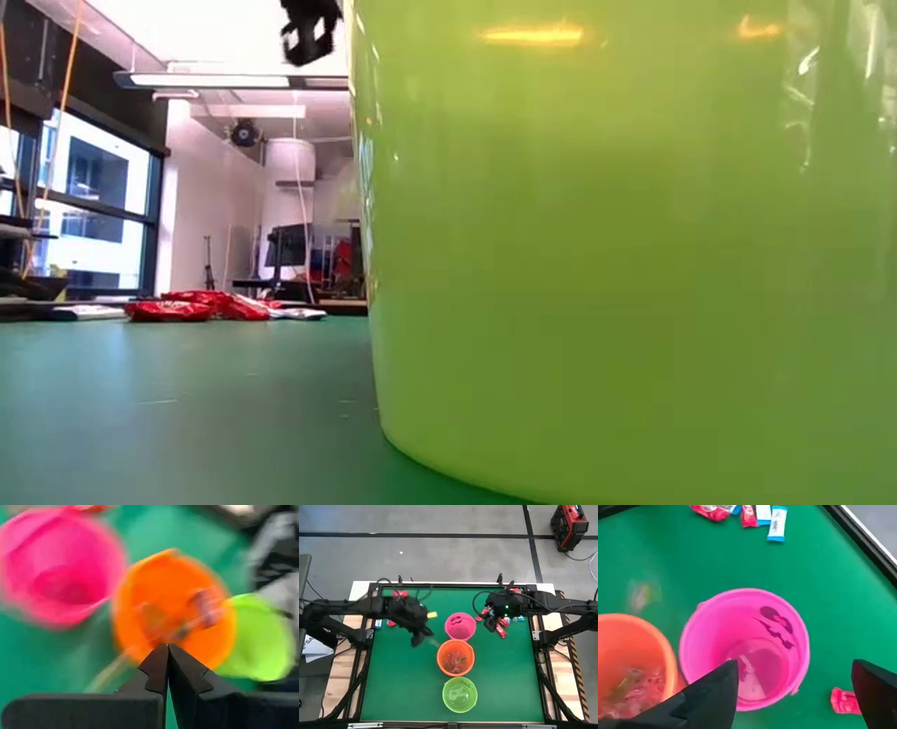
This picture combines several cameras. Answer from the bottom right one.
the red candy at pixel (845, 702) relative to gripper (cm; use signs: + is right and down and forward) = [+8.7, +16.2, +18.7]
